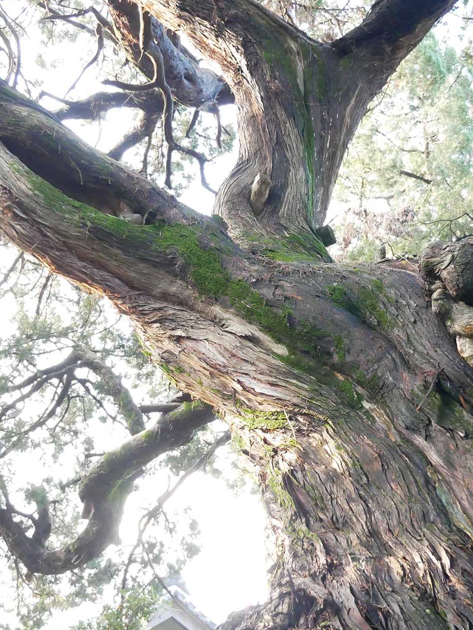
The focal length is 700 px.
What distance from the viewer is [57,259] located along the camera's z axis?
4.02 m

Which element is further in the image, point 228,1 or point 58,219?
point 228,1

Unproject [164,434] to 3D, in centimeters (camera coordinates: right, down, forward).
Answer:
(-69, 115, 675)

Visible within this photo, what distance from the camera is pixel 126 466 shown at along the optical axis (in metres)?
6.89

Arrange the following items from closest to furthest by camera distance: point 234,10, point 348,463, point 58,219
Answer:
point 348,463 < point 58,219 < point 234,10

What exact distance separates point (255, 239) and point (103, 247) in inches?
45.0

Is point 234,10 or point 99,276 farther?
point 234,10

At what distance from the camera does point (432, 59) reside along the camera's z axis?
9.55m

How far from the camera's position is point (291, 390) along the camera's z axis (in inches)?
133

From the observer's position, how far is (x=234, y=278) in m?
3.81

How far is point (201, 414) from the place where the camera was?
666 centimetres

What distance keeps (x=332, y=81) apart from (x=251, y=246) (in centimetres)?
215

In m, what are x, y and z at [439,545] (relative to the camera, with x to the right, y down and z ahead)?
(0.77, 0.87, 2.59)

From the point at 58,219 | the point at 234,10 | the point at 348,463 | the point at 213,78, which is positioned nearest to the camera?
the point at 348,463

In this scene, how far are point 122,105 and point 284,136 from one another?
3.84 metres

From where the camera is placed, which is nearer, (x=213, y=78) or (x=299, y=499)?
(x=299, y=499)

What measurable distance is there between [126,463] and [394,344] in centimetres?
409

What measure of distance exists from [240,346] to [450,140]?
6.79 metres

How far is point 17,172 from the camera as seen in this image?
13.2 ft

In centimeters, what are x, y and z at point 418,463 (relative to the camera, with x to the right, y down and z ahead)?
(77, 63, 292)

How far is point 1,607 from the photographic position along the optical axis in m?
8.71

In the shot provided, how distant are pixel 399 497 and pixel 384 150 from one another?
7664 millimetres

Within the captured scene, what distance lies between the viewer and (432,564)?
254 centimetres
